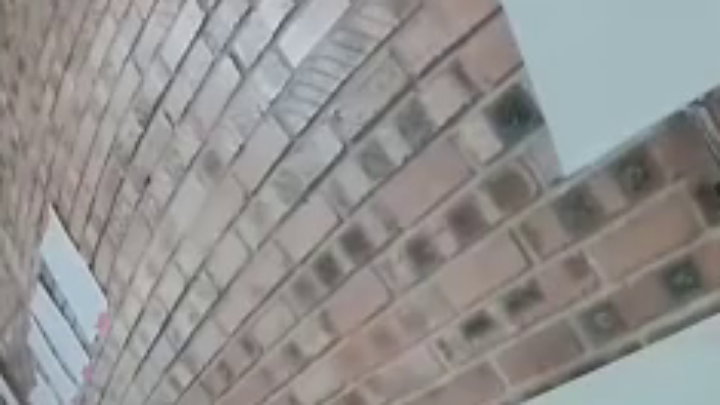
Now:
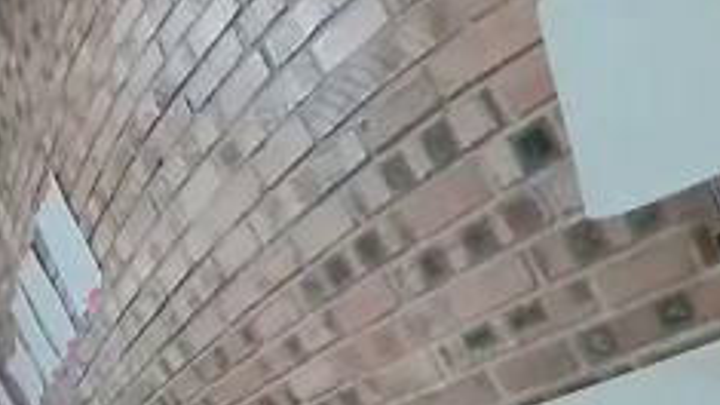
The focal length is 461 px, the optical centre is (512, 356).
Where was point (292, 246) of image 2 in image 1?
[280, 250]
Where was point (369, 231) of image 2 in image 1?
[353, 225]
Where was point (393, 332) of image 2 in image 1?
[389, 329]
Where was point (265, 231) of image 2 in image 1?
[252, 237]
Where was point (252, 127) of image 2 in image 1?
[230, 133]
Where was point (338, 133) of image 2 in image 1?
[313, 127]
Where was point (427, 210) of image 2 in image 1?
[409, 196]
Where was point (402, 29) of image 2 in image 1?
[364, 12]
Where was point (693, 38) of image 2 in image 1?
out of view
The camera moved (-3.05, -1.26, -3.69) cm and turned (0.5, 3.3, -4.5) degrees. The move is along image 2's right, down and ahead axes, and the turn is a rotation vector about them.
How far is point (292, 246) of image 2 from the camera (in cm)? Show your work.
Match in image 1: (280, 250)
Lens distortion: too large to triangulate
Estimated depth ≈ 63.7 cm
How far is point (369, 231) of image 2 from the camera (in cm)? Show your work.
Match in image 1: (353, 225)
Lens distortion: too large to triangulate
Estimated depth ≈ 58.9 cm
